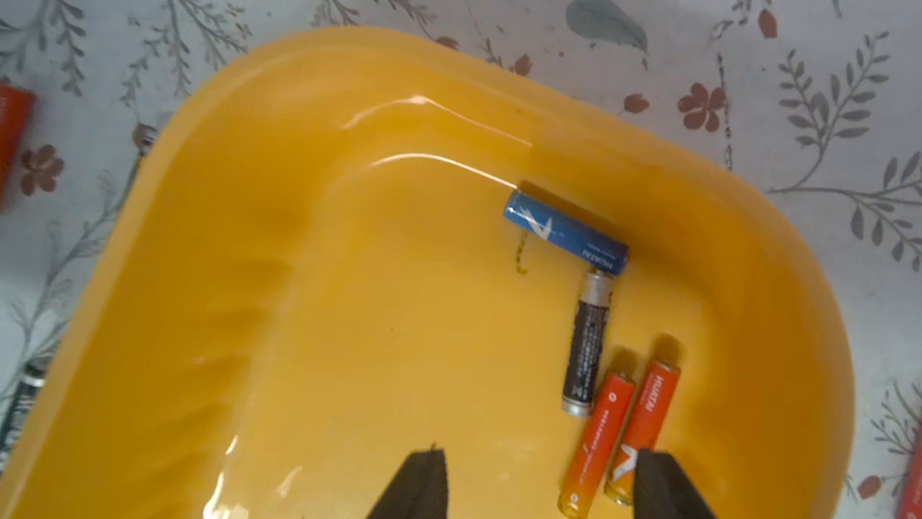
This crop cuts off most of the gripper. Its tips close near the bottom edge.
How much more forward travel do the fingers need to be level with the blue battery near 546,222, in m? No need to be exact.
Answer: 0.08 m
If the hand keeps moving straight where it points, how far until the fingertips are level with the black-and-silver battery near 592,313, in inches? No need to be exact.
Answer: 3 in
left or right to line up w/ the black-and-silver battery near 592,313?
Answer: right
